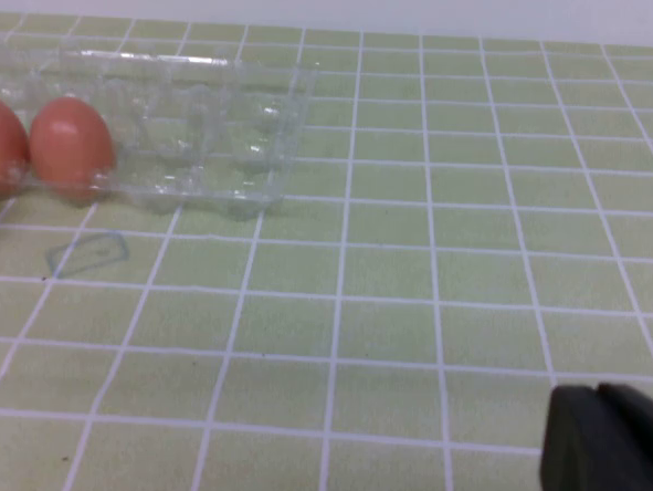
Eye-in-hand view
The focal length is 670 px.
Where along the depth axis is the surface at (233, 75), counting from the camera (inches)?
The camera depth at the surface at (233, 75) is 19 in.
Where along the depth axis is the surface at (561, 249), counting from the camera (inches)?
The camera depth at the surface at (561, 249) is 14 in.
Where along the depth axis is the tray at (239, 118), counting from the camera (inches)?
The camera depth at the tray at (239, 118) is 18 in.
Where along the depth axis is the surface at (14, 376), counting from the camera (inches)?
The camera depth at the surface at (14, 376) is 12 in.
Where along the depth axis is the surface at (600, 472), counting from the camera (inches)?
The camera depth at the surface at (600, 472) is 3 in.
